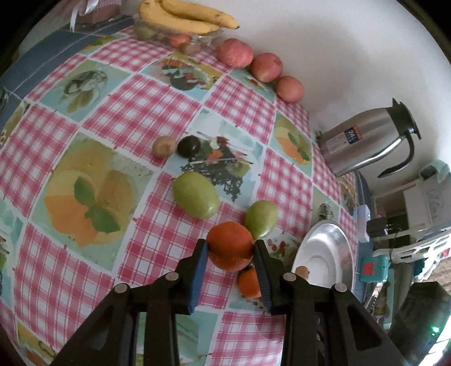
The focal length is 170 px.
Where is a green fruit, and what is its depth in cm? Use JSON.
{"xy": [196, 196], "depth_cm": 16.0}
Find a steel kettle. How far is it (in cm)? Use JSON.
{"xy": [370, 135], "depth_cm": 28.1}
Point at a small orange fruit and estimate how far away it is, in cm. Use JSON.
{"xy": [229, 240], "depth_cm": 11.9}
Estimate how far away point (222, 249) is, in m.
0.118
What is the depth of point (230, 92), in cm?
27.0
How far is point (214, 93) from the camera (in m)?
0.251
